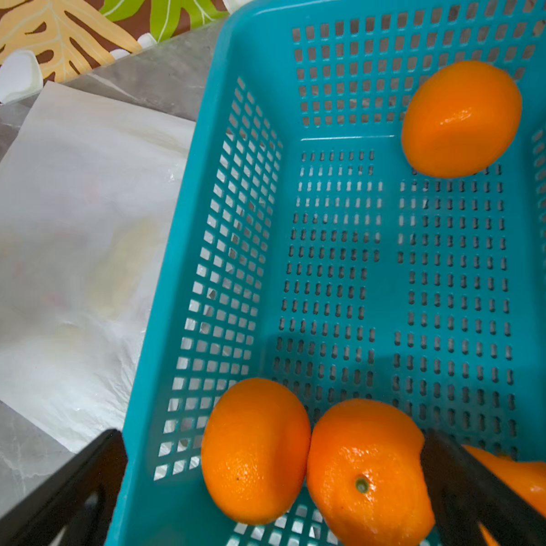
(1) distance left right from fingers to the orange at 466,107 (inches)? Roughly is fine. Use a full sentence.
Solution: Measured left/right from the fingertips, the orange at 466,107 sits 5 in right.
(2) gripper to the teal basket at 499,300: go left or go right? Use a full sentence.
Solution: To line up with the teal basket at 499,300, the gripper must shift right.
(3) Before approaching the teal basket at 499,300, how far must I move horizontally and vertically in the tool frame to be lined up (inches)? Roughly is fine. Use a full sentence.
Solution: In the gripper's frame, pointing the fingers straight at the teal basket at 499,300 calls for a shift of 6 in right and 1 in down.
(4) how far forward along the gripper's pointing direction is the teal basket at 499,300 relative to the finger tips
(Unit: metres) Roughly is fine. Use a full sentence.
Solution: The approach depth from the fingertips to the teal basket at 499,300 is about 0.13 m.
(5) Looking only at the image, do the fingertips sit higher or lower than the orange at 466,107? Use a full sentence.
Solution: The fingertips are lower in the image.
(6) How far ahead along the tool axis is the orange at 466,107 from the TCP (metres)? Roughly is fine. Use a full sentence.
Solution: Only counting the approach direction, the orange at 466,107 is forward of the fingertip plane by 0.16 m.
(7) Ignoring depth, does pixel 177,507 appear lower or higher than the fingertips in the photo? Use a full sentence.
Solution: Pixel 177,507 is lower in the photo.
